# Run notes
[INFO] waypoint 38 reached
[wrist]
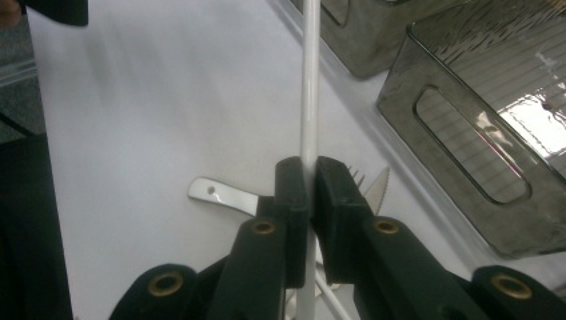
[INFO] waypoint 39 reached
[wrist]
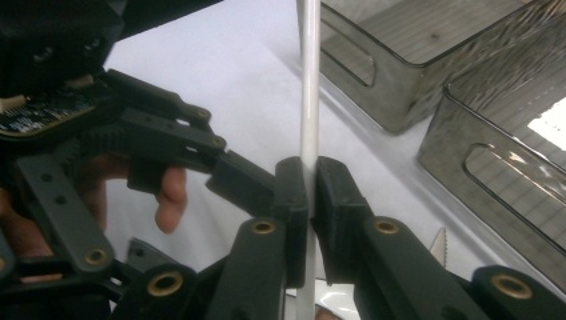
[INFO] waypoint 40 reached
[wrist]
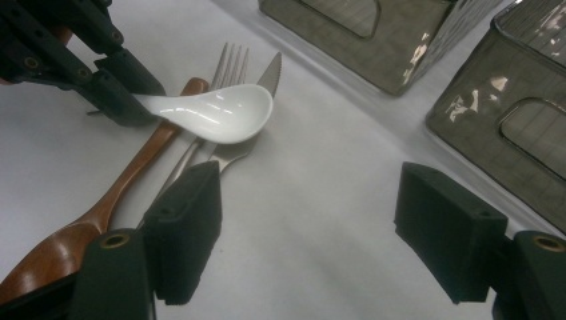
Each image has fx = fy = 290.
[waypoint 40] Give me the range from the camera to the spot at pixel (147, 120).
188 mm
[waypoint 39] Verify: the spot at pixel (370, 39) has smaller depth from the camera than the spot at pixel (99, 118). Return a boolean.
False
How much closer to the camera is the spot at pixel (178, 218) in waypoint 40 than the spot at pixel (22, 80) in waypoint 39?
39 mm
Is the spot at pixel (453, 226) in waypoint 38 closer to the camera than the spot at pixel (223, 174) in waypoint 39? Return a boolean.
False
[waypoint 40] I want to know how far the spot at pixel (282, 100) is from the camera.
210 mm
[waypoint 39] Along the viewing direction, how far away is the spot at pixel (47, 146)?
106 mm
